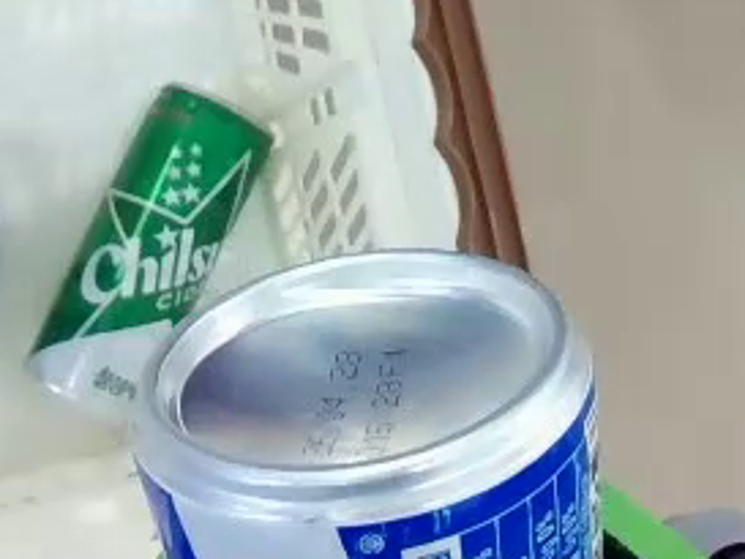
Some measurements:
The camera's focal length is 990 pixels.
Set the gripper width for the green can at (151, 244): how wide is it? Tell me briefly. The green can at (151, 244) is approximately 0.050 m in width.
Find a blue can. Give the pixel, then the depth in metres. (388, 552), 0.086 m
